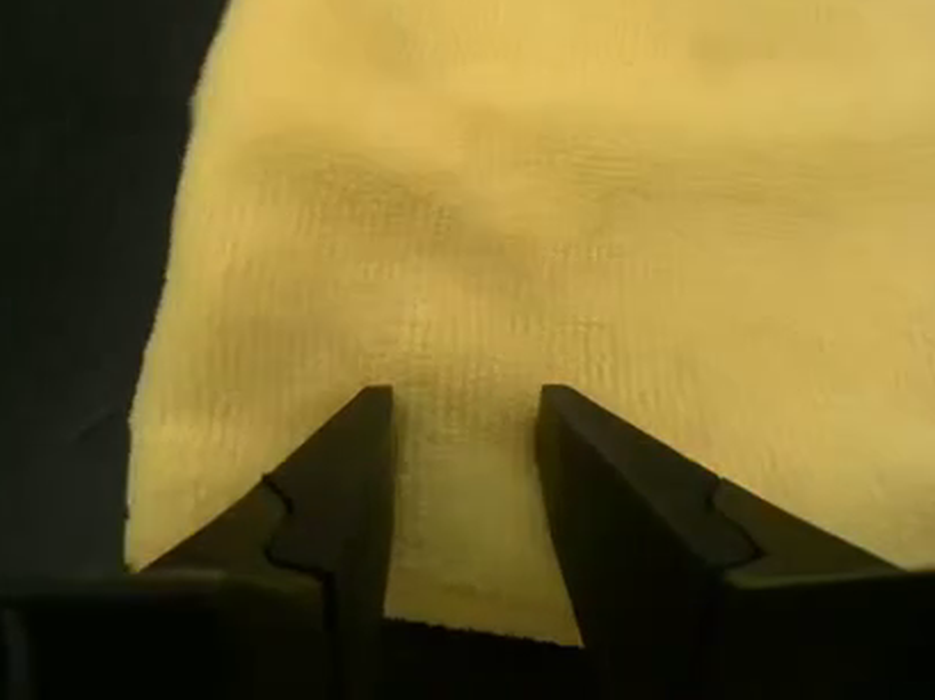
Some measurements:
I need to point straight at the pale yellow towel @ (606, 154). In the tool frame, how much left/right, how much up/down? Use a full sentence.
In the gripper's own frame, pointing the fingers straight at the pale yellow towel @ (606, 154) calls for a shift of 25 millimeters to the right and 35 millimeters up.

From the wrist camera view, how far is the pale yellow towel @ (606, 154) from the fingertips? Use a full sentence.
Measured from the fingertips, the pale yellow towel @ (606, 154) is 53 millimeters away.

